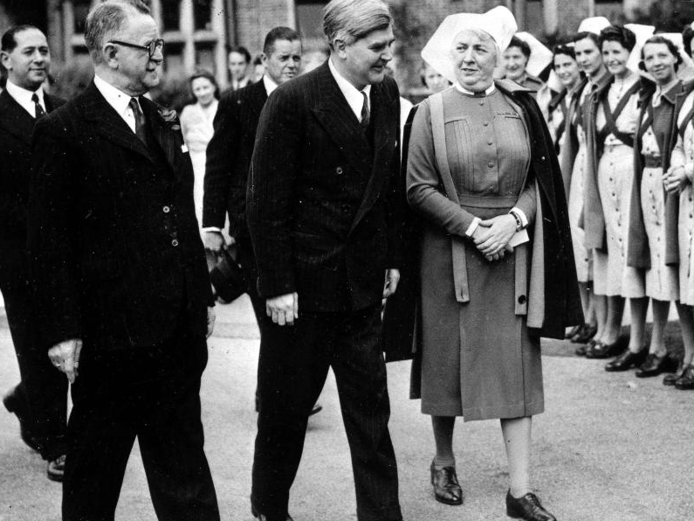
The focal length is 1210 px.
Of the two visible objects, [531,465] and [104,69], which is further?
[531,465]

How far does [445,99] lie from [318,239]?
3.26 feet

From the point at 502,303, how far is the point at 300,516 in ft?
4.13

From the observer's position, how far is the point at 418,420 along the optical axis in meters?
6.78

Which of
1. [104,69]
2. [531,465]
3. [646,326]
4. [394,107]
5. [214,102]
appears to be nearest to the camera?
[104,69]

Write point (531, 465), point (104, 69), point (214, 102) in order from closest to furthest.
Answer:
point (104, 69) → point (531, 465) → point (214, 102)

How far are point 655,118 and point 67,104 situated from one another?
4507 mm

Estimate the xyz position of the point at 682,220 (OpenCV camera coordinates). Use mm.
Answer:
(2060, -244, 7400)

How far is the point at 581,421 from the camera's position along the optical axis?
6667 millimetres

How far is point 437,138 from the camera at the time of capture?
5.22m

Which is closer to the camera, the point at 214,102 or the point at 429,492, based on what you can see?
the point at 429,492

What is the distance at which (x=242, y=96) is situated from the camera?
20.3 ft

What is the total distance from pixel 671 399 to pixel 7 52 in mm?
4153

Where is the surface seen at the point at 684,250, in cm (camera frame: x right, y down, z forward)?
(208, -6, 741)

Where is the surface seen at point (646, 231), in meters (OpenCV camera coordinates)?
(1.94, -0.19, 7.82)

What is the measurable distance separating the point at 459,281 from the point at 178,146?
5.09 ft

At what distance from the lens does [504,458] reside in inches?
235

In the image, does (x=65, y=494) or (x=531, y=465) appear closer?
(x=65, y=494)

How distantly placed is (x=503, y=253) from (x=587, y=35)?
11.7ft

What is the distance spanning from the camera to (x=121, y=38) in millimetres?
4031

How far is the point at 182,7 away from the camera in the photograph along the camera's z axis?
89.1ft

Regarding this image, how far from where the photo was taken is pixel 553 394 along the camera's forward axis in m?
7.30

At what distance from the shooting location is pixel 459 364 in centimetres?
529
